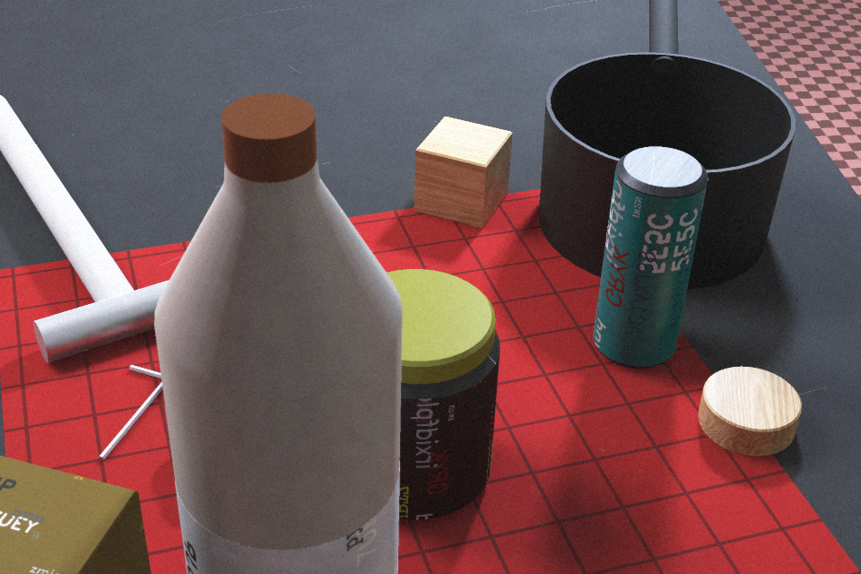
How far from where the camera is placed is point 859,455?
73.2cm

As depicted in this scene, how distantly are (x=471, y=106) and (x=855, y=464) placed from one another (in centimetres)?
46.7

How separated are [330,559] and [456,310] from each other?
0.673ft

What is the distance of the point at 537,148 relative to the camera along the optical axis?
39.52 inches

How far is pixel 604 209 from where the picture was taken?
0.833 m

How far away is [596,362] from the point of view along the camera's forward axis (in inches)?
31.20

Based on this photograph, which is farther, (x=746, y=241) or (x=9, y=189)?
(x=9, y=189)

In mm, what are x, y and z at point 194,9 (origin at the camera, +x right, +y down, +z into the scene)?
(-224, -263, 1194)

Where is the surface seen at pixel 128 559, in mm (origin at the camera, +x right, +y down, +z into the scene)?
(-115, 104, 479)

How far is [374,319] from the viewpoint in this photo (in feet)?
1.412

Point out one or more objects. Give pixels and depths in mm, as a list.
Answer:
- cylinder (749, 411): 728 mm
- block (462, 171): 887 mm

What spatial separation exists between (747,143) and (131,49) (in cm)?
54.8

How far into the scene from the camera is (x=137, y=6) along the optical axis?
1.196 metres

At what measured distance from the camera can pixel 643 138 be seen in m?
0.971

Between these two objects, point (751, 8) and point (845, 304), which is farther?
point (751, 8)

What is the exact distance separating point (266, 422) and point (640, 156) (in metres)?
0.379

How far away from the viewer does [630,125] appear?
96.3cm

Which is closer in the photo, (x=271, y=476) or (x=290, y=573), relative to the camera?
(x=271, y=476)
